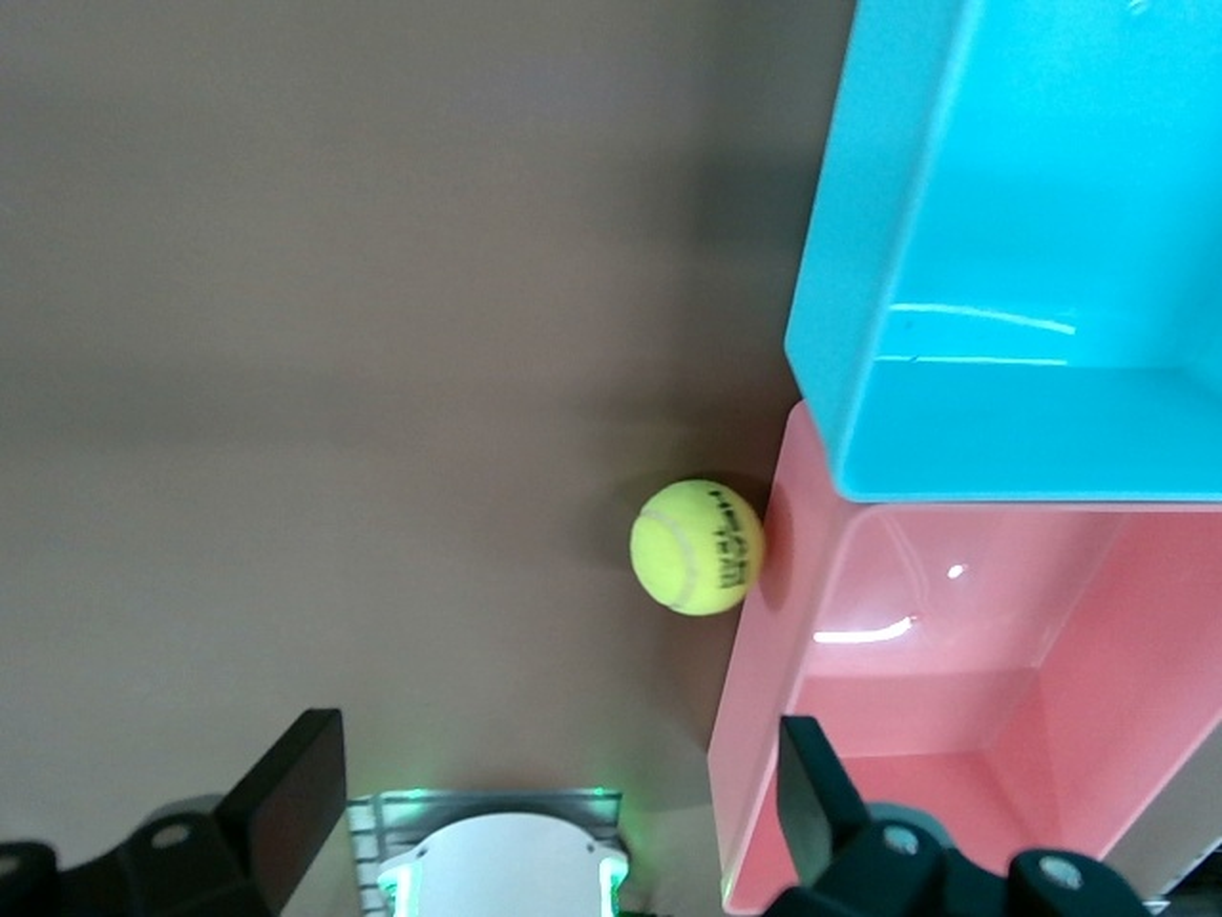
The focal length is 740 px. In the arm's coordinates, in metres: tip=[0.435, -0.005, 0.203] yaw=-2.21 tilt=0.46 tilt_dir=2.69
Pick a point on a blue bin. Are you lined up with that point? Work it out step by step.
Blue bin: pixel (1003, 335)
Spot straight below the gripper: (544, 350)
Error right in the image: about 0.220 m
Error up in the image: about -0.001 m
Image right, in the arm's axes = (cos(yaw), sin(yaw)) = (cos(-2.21), sin(-2.21)) = (-0.597, -0.803)
Image up, in the arm's axes = (-sin(yaw), cos(yaw)) = (0.803, -0.597)
Move = error right * image right + error up * image up = 0.220 * (-0.597, -0.803) + (-0.001) * (0.803, -0.597) = (-0.132, -0.176) m
Target = tip + move = (0.435, -0.005) + (-0.132, -0.176) = (0.303, -0.181) m
Distance to move = sqrt((-0.132)^2 + (-0.176)^2) = 0.220 m
Lined up (within 0.02 m)? 0.220 >= 0.02, so no
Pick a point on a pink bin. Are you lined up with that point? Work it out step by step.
Pink bin: pixel (1007, 667)
Spot straight below the gripper: (544, 350)
Error right in the image: about 0.297 m
Error up in the image: about -0.245 m
Image right, in the arm's axes = (cos(yaw), sin(yaw)) = (cos(-2.21), sin(-2.21)) = (-0.597, -0.803)
Image up, in the arm's axes = (-sin(yaw), cos(yaw)) = (0.803, -0.597)
Move = error right * image right + error up * image up = 0.297 * (-0.597, -0.803) + (-0.245) * (0.803, -0.597) = (-0.374, -0.092) m
Target = tip + move = (0.435, -0.005) + (-0.374, -0.092) = (0.061, -0.097) m
Distance to move = sqrt((-0.374)^2 + (-0.092)^2) = 0.385 m
Lined up (within 0.02 m)? 0.385 >= 0.02, so no
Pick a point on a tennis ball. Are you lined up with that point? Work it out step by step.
Tennis ball: pixel (697, 535)
Spot straight below the gripper: (544, 350)
Error right in the image: about 0.064 m
Error up in the image: about -0.072 m
Image right, in the arm's axes = (cos(yaw), sin(yaw)) = (cos(-2.21), sin(-2.21)) = (-0.597, -0.803)
Image up, in the arm's axes = (-sin(yaw), cos(yaw)) = (0.803, -0.597)
Move = error right * image right + error up * image up = 0.064 * (-0.597, -0.803) + (-0.072) * (0.803, -0.597) = (-0.096, -0.008) m
Target = tip + move = (0.435, -0.005) + (-0.096, -0.008) = (0.339, -0.013) m
Distance to move = sqrt((-0.096)^2 + (-0.008)^2) = 0.096 m
Lined up (within 0.02 m)? 0.096 >= 0.02, so no
